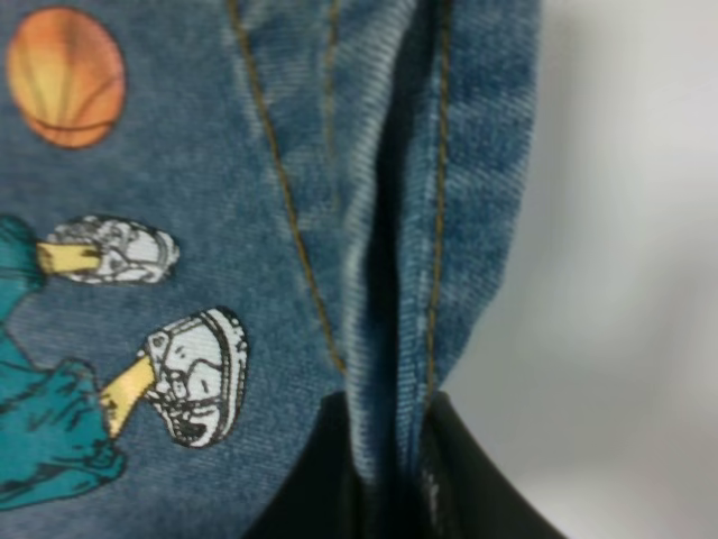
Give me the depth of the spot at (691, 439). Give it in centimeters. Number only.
29
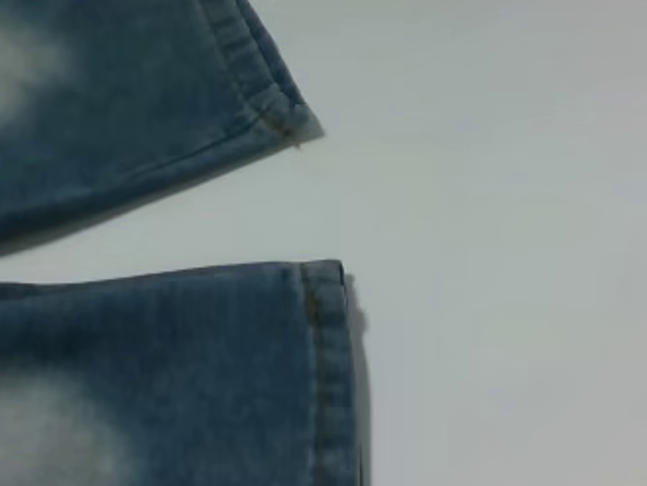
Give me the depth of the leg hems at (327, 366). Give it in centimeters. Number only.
46
